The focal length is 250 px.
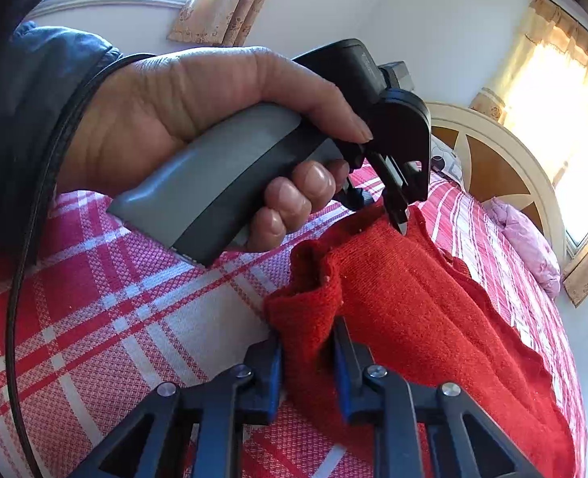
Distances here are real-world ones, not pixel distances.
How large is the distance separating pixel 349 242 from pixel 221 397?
0.122m

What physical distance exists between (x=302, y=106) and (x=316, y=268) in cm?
8.6

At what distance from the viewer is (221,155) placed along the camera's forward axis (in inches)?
3.18

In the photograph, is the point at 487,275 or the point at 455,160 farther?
the point at 455,160

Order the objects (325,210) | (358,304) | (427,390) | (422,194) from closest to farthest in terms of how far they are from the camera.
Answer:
(427,390)
(358,304)
(422,194)
(325,210)

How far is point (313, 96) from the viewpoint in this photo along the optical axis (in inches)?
3.70

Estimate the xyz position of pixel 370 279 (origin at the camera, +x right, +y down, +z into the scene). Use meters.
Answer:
(0.045, 0.024, 0.140)

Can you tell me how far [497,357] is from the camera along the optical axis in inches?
5.62

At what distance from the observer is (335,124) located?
103 mm

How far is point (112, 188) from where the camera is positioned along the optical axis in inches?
2.97

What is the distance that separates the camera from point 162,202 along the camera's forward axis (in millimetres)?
67

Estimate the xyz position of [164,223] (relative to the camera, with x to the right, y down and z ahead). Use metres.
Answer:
(-0.038, -0.005, 0.066)

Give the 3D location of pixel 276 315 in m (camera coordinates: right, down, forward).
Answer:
(-0.008, 0.035, 0.109)

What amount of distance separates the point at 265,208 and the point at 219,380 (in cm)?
6.4

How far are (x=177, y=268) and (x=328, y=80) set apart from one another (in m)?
0.124

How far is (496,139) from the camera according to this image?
1.082 meters

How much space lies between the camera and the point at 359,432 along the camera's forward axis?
0.082 meters

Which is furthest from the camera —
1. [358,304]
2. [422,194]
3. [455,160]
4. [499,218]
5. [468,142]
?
[468,142]

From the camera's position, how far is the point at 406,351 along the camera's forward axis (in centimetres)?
11.5

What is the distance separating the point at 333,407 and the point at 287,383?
23 mm

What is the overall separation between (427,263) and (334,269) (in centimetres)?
10.5

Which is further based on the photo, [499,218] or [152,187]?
[499,218]

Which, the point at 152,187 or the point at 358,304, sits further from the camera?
the point at 358,304
